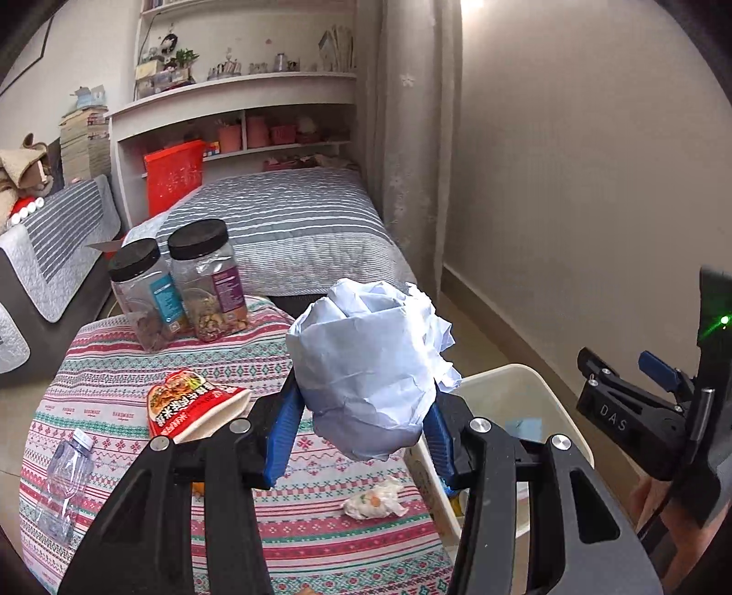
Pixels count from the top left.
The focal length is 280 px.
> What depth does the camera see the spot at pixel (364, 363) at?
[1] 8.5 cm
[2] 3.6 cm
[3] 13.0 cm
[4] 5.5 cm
1
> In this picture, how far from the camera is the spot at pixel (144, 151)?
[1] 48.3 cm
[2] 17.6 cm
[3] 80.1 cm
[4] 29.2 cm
3
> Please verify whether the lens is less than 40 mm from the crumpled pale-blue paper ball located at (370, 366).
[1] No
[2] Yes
1
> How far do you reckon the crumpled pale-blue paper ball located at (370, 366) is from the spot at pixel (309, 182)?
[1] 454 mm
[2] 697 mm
2
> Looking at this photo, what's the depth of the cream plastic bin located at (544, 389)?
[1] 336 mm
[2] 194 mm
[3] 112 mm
1
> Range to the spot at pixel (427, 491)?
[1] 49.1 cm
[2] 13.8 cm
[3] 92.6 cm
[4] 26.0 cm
4
